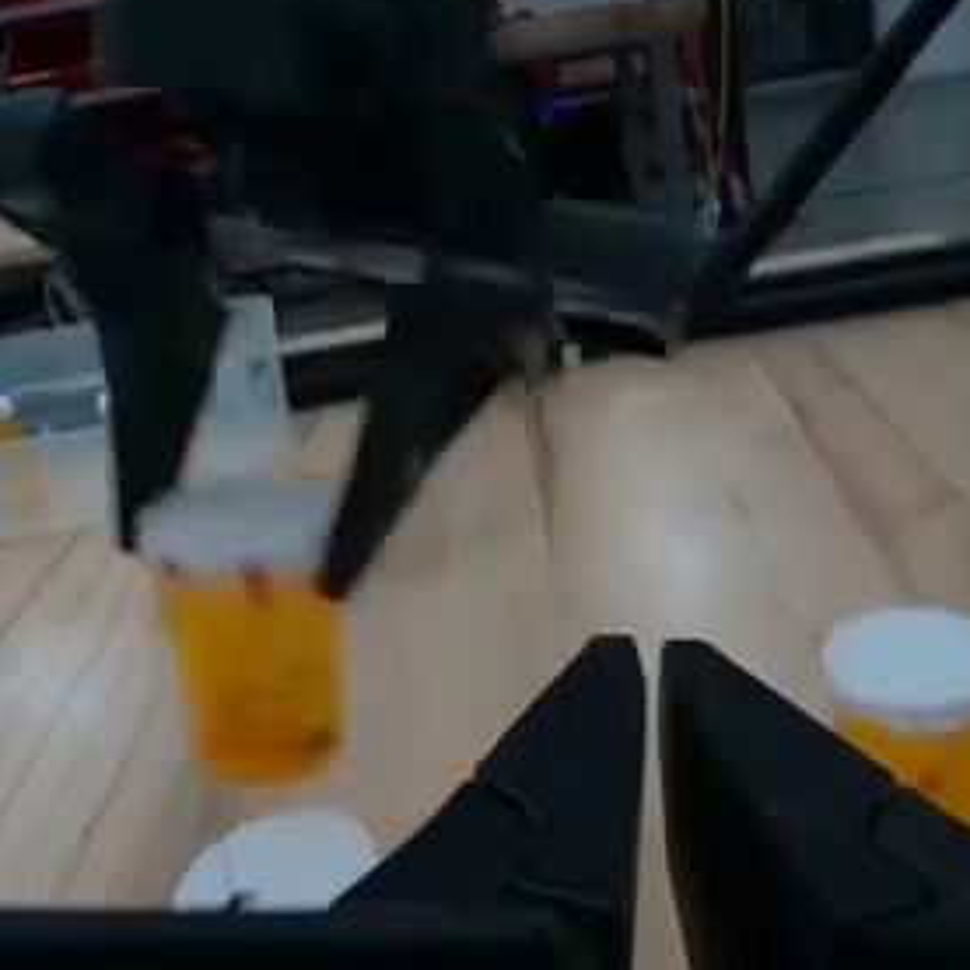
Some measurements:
The pale yellow translucent medicine bottle located at column 239, row 530 is approximately 40 mm in width.
At its longest, the pale yellow translucent medicine bottle located at column 239, row 530 measures roughly 74 mm.
The camera's distance to the pale yellow translucent medicine bottle located at column 239, row 530 comes out to 254 mm.
